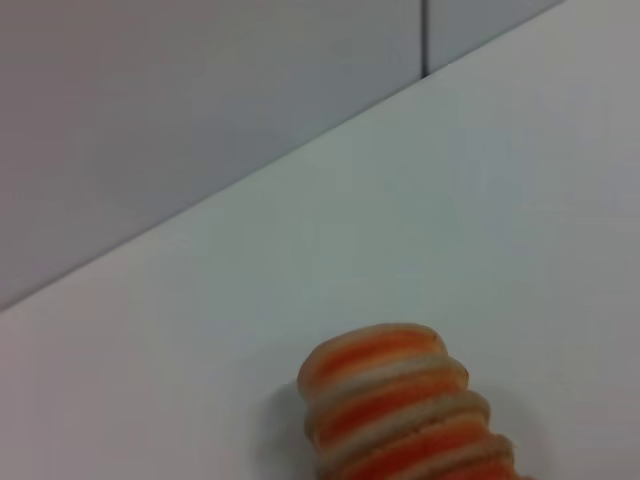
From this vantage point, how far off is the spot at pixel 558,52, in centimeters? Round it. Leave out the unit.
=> 35
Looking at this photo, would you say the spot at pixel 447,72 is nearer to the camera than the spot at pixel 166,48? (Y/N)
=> N
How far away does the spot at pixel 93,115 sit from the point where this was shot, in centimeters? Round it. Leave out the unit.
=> 27
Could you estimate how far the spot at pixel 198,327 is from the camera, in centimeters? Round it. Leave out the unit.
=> 30
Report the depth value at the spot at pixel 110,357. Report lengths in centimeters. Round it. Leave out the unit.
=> 30
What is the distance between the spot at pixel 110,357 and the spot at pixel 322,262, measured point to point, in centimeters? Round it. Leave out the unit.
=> 11
